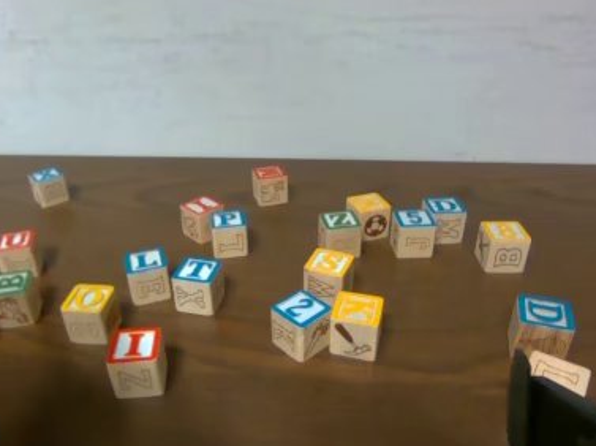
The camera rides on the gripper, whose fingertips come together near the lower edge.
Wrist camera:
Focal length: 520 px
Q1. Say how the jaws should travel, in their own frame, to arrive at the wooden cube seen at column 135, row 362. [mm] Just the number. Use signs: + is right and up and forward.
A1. [-67, -117, 171]

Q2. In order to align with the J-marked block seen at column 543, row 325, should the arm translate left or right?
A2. right

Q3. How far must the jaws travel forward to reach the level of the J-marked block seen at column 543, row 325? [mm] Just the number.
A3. 196

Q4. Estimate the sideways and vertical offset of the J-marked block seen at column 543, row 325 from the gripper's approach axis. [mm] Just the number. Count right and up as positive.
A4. [182, -106]

